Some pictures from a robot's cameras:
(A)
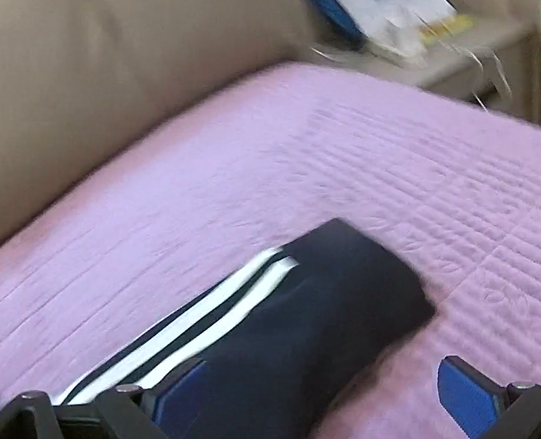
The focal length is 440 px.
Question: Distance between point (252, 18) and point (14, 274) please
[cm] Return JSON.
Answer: {"value_cm": 48.2}

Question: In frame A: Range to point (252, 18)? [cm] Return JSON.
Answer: {"value_cm": 61.2}

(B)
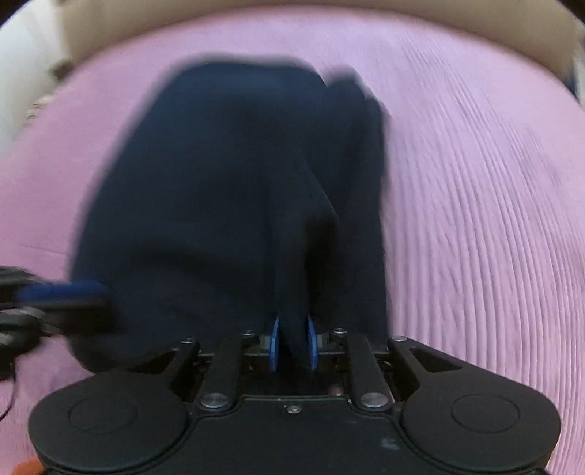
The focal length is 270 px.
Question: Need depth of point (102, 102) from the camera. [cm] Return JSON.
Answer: {"value_cm": 46.0}

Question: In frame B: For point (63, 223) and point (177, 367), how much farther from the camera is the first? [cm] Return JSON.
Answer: {"value_cm": 22.9}

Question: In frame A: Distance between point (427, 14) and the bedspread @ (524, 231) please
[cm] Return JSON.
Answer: {"value_cm": 78.3}

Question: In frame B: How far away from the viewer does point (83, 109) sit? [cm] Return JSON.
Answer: {"value_cm": 47.0}

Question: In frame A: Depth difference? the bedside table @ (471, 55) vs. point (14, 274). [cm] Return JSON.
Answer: {"value_cm": 26.3}

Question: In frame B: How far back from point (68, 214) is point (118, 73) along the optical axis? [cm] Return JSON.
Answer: {"value_cm": 23.5}

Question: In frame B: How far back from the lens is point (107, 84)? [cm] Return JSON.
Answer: {"value_cm": 51.5}

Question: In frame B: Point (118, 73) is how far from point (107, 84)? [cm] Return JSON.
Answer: {"value_cm": 5.7}

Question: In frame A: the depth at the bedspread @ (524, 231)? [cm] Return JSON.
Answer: {"value_cm": 24.2}

